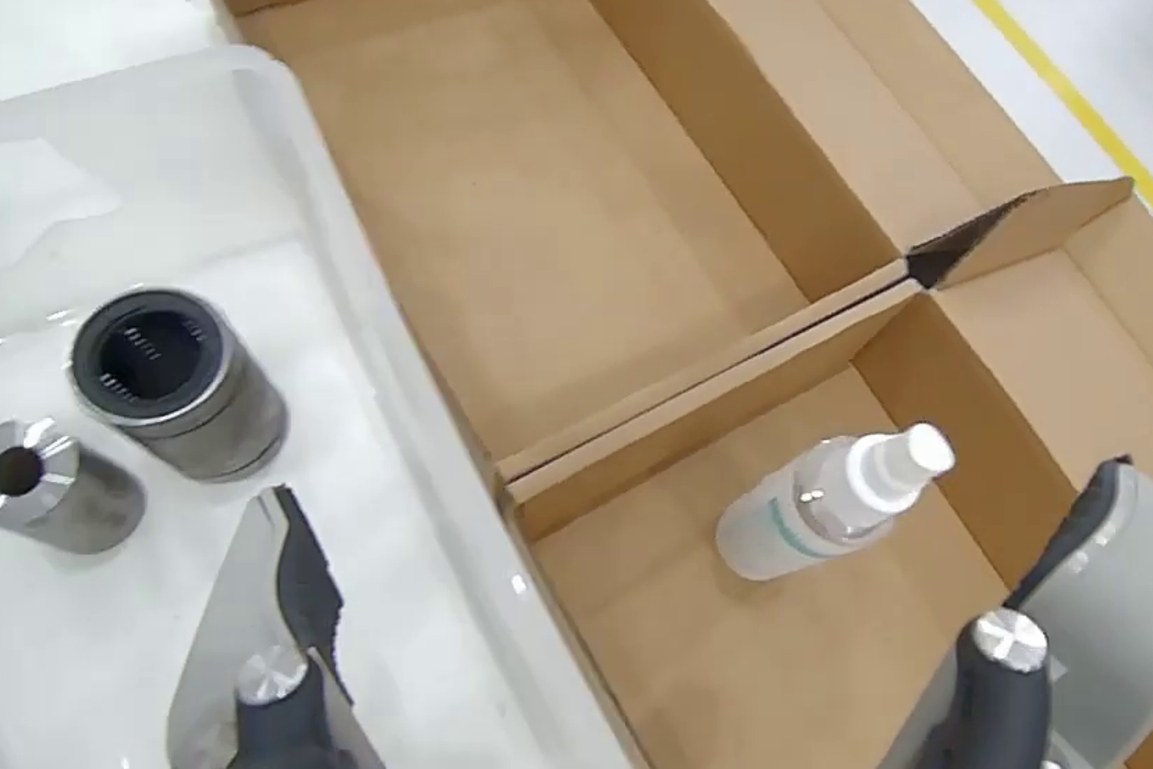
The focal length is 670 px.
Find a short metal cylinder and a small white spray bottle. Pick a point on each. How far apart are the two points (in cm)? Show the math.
Short metal cylinder: pixel (48, 481), depth ≈ 21.6 cm
Small white spray bottle: pixel (836, 503), depth ≈ 21.4 cm
Offset in the image plane ≈ 26.1 cm
Depth offset = 21.6 - 21.4 = 0.2 cm
Straight-line distance = √(offset in the image plane² + depth offset²) = √(26.1² + 0.2²) = 26.1 cm
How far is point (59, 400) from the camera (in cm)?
27.1
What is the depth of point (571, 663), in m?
0.187
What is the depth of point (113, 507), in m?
0.244
